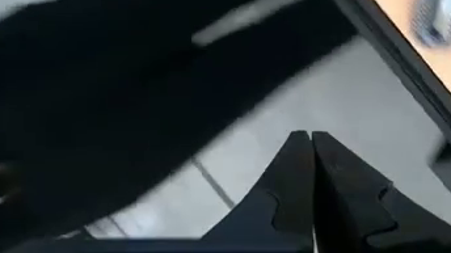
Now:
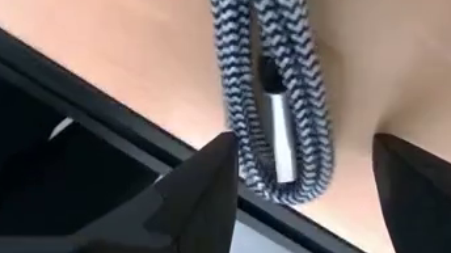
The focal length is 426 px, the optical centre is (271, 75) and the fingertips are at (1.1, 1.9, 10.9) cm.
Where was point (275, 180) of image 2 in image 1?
[438, 39]
